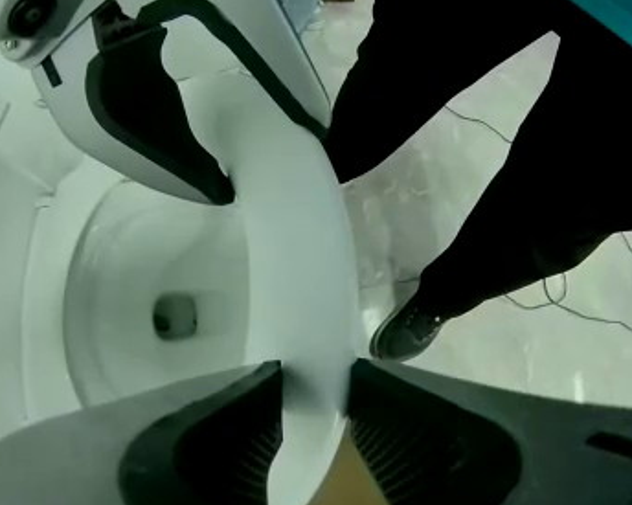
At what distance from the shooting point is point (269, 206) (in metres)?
0.127

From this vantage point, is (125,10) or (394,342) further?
(394,342)

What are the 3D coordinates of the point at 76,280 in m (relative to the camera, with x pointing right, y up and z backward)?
(-0.335, -0.045, -0.318)

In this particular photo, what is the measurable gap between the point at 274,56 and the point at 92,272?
417 mm

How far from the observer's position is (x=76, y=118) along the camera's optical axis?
92 millimetres

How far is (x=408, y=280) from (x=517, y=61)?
1210mm

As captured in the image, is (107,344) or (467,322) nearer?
(107,344)

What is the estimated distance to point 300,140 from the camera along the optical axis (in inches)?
4.78

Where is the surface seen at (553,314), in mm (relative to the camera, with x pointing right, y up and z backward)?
(751, -211, -721)

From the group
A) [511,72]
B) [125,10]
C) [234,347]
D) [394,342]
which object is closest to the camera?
[125,10]

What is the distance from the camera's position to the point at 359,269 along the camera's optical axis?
0.726m

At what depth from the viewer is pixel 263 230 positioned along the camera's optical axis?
0.124 metres

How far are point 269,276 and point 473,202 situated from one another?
33.34 inches

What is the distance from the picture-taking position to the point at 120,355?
1.191 ft

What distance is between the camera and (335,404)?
102 millimetres

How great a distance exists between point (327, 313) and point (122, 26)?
147 mm

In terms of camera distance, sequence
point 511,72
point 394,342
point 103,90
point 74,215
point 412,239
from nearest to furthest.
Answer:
1. point 103,90
2. point 74,215
3. point 394,342
4. point 412,239
5. point 511,72

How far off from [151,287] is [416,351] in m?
0.604

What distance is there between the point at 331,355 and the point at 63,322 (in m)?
0.385

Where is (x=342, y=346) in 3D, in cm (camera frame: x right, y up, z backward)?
(1.0, -3.6, -10.4)

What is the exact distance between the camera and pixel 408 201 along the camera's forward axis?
0.771 meters

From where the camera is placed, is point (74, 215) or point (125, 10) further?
point (74, 215)

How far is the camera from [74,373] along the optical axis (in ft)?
0.880
